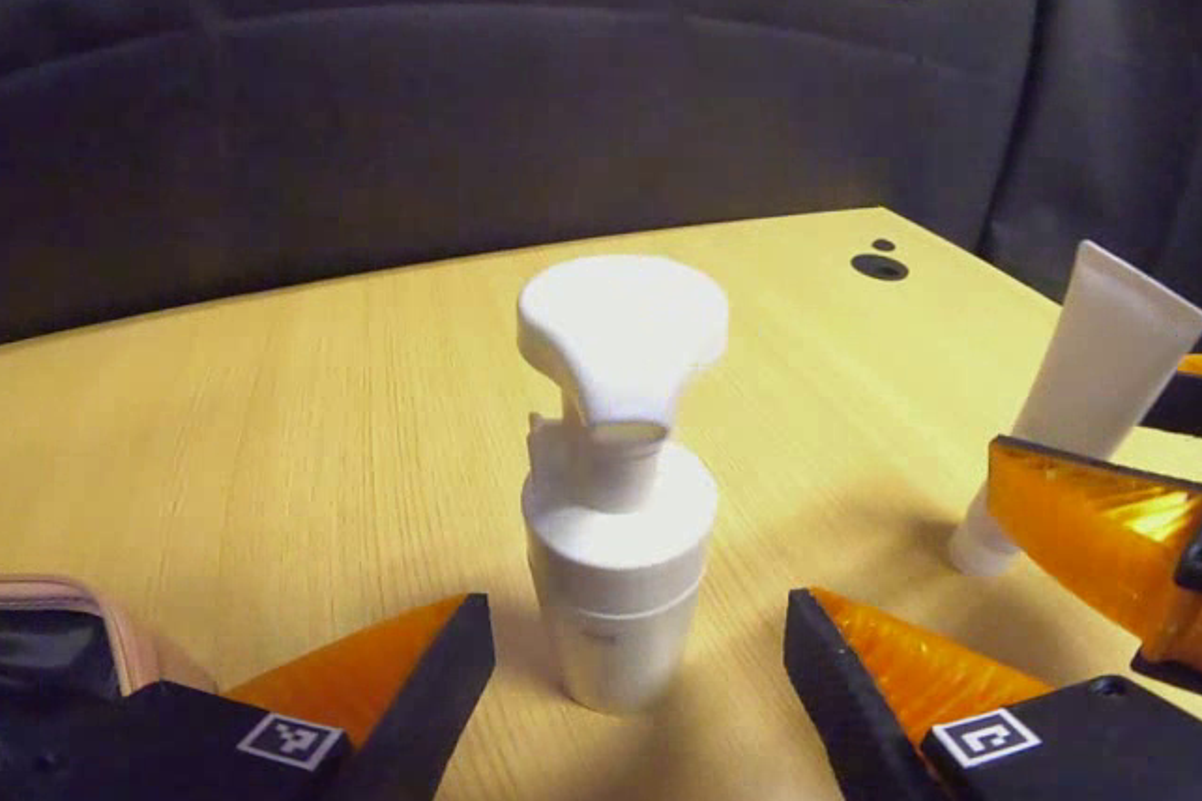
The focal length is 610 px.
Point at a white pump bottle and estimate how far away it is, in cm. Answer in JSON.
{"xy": [626, 315], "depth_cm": 9.8}
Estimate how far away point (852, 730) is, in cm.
8.7
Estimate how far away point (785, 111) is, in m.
0.51
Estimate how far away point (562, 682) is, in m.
0.19
